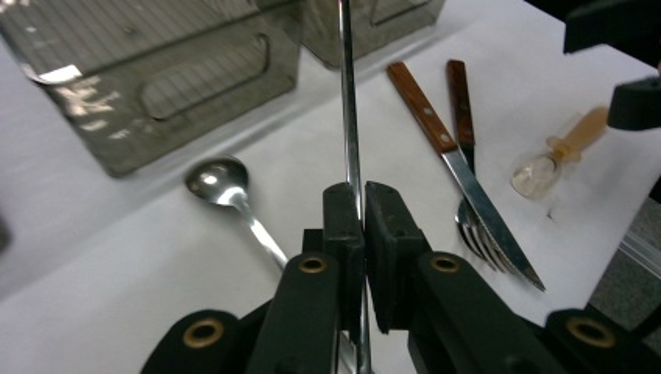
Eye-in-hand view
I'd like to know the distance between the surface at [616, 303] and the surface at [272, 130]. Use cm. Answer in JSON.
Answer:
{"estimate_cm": 110.0}
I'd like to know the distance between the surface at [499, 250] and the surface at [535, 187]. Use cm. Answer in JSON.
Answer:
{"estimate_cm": 7.3}
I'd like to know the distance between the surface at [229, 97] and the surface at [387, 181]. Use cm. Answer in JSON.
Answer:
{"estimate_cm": 12.0}
